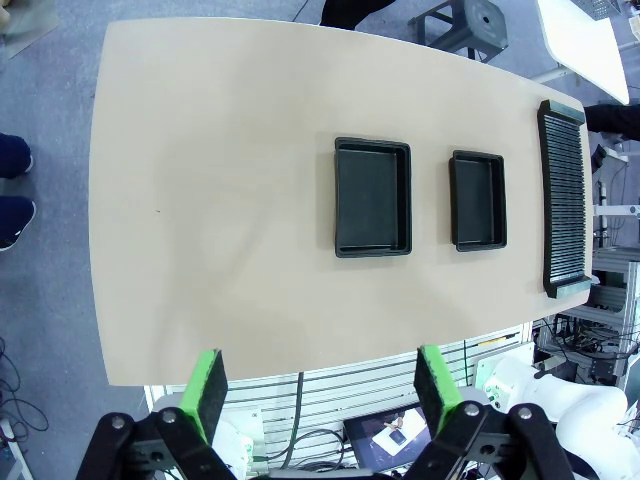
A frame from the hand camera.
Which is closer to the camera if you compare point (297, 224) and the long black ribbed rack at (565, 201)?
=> Should be point (297, 224).
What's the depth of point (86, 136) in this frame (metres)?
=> I'd estimate 1.154 metres.
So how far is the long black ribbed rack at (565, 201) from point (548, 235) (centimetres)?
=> Roughly 10.9 centimetres.
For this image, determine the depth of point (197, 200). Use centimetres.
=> Close to 51.4 centimetres.
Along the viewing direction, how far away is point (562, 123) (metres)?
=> 0.737 metres.
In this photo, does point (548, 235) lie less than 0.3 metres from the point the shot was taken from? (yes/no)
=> No
